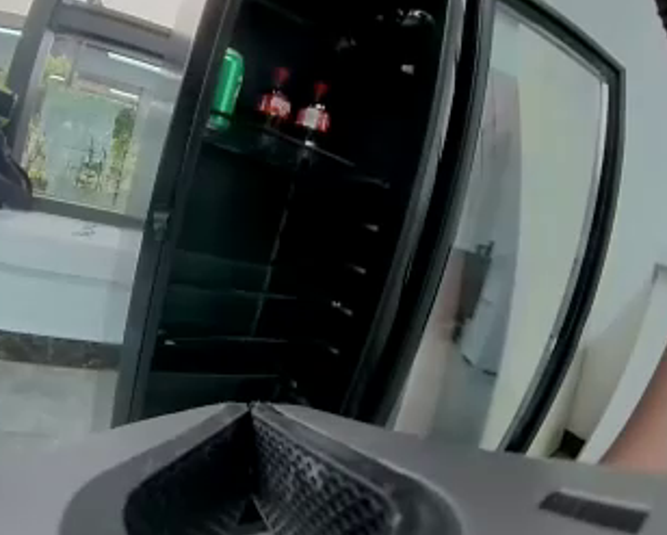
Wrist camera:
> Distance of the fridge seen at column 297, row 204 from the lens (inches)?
25.2
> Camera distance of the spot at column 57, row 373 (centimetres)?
66.9
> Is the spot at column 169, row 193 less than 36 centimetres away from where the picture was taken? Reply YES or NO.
YES
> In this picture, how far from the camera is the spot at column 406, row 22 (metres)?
0.463
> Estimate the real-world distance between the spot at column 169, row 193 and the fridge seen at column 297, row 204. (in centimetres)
38.0
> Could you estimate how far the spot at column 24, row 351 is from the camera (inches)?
23.8
